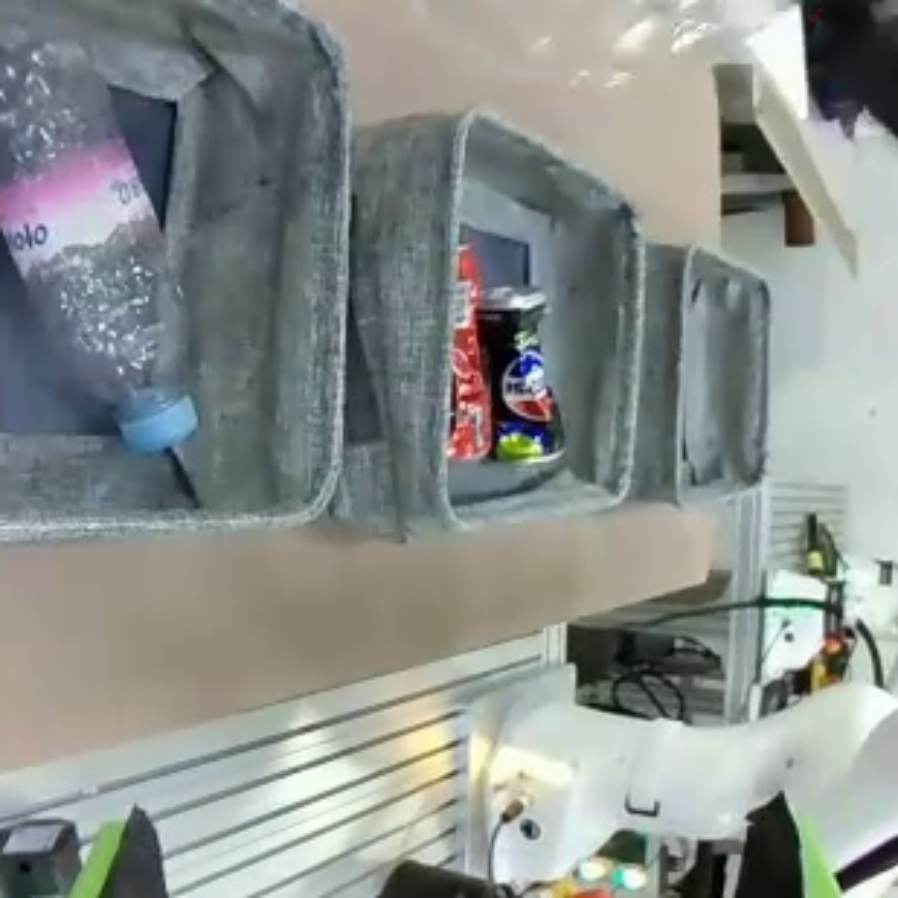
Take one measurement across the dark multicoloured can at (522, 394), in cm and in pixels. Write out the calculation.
Real span ≈ 11.7 cm
Opposite edges: (512, 287), (530, 464)
Span in the image = √((530 - 512)² + (464 - 287)²) = 178 px
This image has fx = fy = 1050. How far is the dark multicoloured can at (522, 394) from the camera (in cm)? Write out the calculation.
Distance = focal length · real span / span in the image = 1050 · 11.7 / 178 = 69.0 cm
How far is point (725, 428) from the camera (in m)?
1.06
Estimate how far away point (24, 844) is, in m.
0.56
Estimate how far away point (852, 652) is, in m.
2.21
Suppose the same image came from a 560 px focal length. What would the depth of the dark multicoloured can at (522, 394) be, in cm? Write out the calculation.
Distance = focal length · real span / span in the image = 560 · 11.7 / 178 = 36.8 cm
